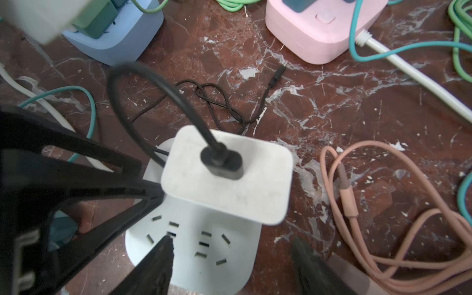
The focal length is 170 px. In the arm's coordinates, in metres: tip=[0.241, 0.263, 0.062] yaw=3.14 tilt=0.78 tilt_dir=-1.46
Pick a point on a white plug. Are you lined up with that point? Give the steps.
White plug: at (226, 181)
Spot straight below the gripper: (231, 236)
Gap right in the picture ≈ 0.003 m
Gap up in the picture ≈ 0.028 m
Picture right, in the arm's axes = (cos(yaw), sin(yaw)) = (cos(3.14), sin(3.14)) = (-1.000, 0.002)
Picture up, in the arm's axes = (-sin(yaw), cos(yaw)) = (-0.002, -1.000)
Move = gap right × picture right + gap up × picture up = 0.003 × (-1.000, 0.002) + 0.028 × (-0.002, -1.000) = (-0.003, -0.028) m
Target = tip + move = (0.241, 0.263) + (-0.003, -0.028) = (0.238, 0.235) m
Length of the move = √((-0.003)² + (-0.028)²) = 0.028 m
Lined up (within 0.02 m)? 0.028 ≥ 0.02, so no
